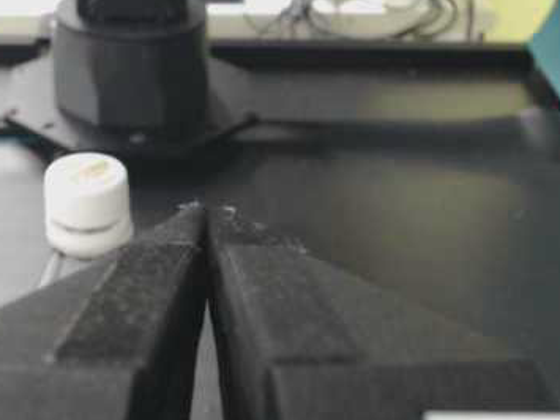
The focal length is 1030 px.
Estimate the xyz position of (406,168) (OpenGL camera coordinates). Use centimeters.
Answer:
(9.7, 3.2, -79.7)

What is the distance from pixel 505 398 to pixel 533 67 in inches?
37.01

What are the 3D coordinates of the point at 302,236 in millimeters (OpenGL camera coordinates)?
(15, -18, -705)

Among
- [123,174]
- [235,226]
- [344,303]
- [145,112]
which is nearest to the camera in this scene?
[344,303]

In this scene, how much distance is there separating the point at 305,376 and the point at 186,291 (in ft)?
0.143

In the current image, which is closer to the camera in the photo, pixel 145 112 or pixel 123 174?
pixel 123 174

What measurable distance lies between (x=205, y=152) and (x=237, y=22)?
0.394 meters

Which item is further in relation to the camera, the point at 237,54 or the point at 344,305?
the point at 237,54

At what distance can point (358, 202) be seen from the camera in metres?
0.749

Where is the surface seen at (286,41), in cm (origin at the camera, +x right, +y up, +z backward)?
(0.6, 15.8, -96.5)

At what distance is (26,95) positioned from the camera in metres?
0.821

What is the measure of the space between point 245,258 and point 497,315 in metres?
0.535

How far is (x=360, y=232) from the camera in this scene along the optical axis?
0.712m

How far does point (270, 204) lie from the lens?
0.739 meters

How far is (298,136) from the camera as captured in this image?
83.4 centimetres

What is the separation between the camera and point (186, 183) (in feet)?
2.483

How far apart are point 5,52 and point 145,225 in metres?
0.308

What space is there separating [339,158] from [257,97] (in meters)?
0.129

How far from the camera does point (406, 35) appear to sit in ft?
3.784

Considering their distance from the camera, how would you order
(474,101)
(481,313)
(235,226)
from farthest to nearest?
(474,101), (481,313), (235,226)

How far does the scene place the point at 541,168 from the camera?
810 mm

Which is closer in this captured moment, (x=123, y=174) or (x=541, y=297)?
(x=123, y=174)

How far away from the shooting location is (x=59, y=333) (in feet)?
0.308
